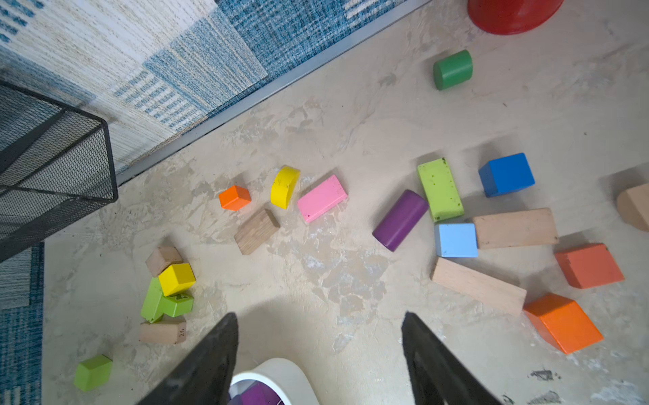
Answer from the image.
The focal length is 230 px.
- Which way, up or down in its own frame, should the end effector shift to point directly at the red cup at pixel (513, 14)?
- Up.
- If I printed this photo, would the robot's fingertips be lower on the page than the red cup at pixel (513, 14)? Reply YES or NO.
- YES.
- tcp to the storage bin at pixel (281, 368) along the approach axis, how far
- 8.5cm.
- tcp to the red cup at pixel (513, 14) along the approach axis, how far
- 23.6cm.
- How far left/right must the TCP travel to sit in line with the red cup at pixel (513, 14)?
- Right by 20.2cm.
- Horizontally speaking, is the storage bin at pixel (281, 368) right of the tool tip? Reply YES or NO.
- NO.
